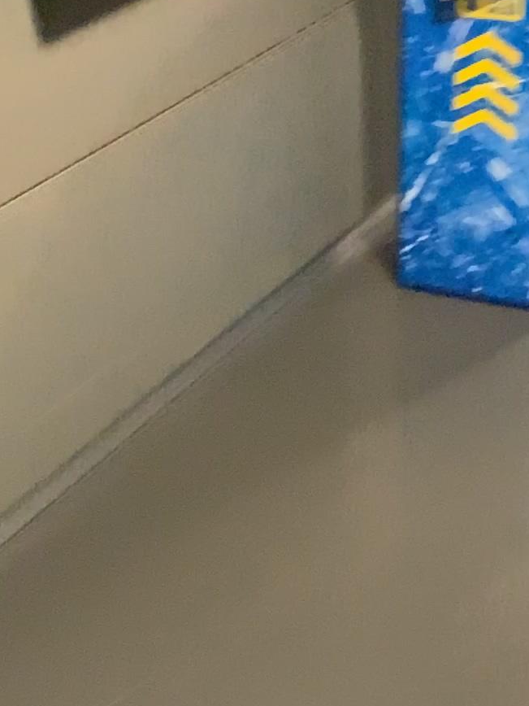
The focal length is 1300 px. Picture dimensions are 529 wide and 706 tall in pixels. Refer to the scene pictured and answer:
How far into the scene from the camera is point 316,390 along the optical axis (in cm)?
257

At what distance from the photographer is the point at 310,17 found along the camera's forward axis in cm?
270

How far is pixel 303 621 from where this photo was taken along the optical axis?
79.0 inches

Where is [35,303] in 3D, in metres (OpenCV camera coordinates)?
(-0.38, -0.08, 2.14)

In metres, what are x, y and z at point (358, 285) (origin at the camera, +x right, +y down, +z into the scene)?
(0.21, -0.15, 2.94)

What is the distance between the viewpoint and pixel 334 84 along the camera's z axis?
287 cm

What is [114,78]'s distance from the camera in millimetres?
2182

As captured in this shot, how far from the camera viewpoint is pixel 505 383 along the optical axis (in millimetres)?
2547

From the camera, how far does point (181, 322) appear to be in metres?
2.56

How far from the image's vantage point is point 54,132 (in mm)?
2079

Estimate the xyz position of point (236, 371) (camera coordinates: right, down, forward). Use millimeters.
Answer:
(-56, 38, 2652)

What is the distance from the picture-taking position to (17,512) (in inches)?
87.9
